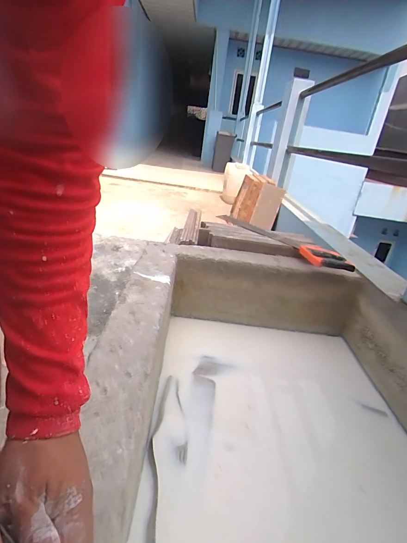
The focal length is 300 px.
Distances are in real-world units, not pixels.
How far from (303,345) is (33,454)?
0.93m

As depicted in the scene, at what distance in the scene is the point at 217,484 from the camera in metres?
0.55

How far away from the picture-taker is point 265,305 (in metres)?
1.01

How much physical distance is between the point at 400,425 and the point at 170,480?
0.56 m

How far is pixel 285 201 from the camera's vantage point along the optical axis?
1.92 metres

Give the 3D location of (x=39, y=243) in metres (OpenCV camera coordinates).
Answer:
(-0.128, -0.022, 0.234)

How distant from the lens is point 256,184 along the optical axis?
2.17 meters

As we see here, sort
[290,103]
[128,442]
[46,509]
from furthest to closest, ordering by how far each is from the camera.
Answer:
1. [290,103]
2. [128,442]
3. [46,509]

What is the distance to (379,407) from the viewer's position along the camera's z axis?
779 mm

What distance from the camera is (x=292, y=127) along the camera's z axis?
83.46 inches

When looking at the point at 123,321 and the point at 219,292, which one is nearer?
the point at 123,321

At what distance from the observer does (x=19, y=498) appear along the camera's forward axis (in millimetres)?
212

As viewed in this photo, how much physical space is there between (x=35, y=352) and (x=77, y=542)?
138mm

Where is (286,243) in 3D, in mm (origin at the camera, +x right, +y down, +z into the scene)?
(285, -95, 1036)

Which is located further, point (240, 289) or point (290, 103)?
point (290, 103)

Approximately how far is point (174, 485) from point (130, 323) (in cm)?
29.5

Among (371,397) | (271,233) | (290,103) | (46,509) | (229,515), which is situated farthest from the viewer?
(290,103)

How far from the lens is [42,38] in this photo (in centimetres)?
18.7

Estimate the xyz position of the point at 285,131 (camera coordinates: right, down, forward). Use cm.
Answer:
(59.2, -101.8, 217.7)

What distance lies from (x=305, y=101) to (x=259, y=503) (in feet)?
7.97

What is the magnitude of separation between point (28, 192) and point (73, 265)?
6.5 cm

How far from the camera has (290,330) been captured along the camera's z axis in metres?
1.03

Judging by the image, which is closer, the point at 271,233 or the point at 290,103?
the point at 271,233
